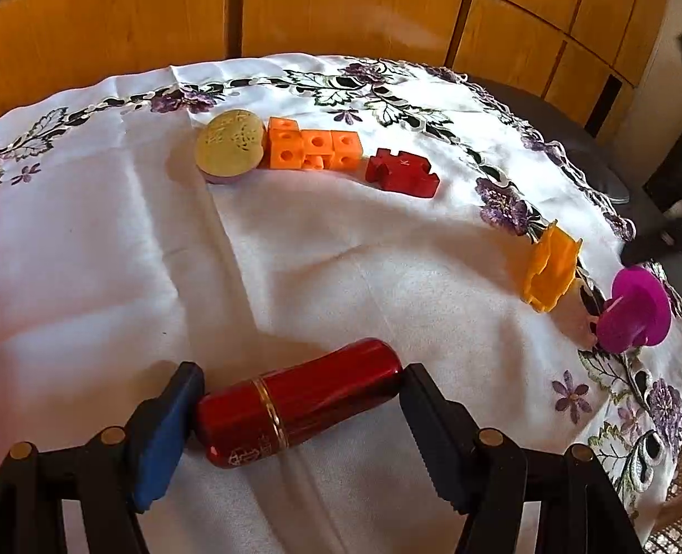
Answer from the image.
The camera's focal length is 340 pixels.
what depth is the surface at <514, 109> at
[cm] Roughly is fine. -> Maybe 41 cm.
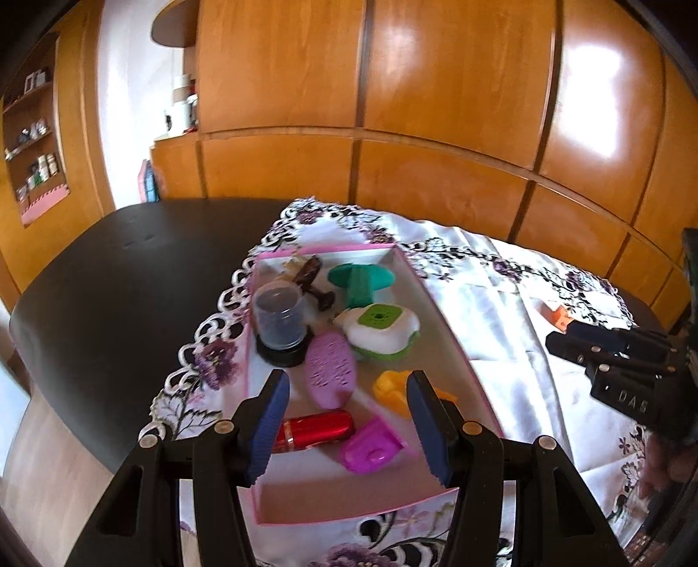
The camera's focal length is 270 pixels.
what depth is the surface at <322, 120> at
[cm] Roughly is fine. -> Maybe 44 cm.
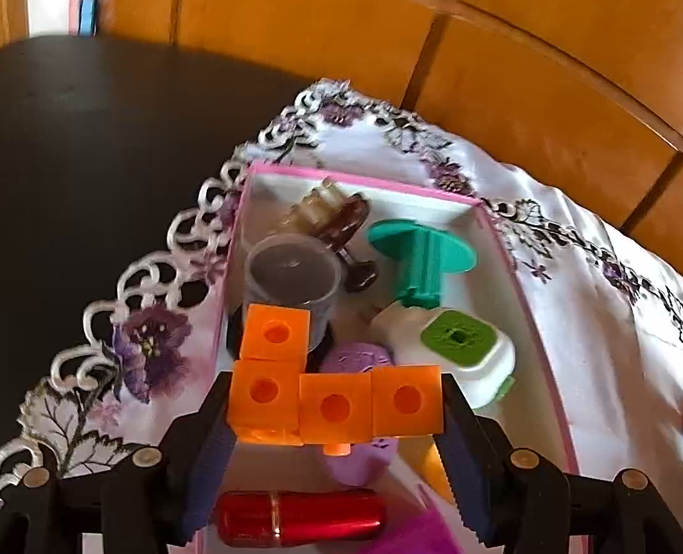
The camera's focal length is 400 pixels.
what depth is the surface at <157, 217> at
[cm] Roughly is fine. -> Maybe 26 cm.
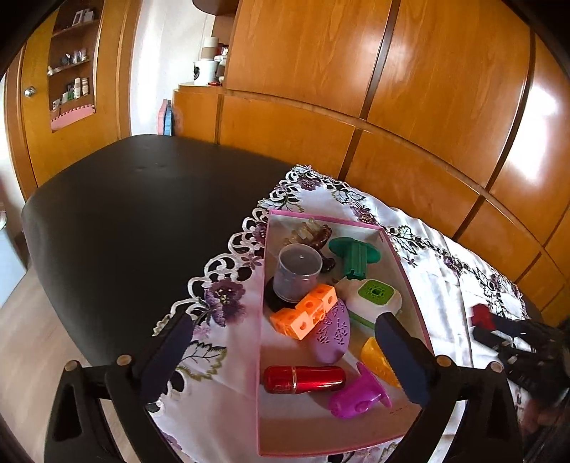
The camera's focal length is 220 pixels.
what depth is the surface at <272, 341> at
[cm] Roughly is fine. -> Maybe 20 cm.
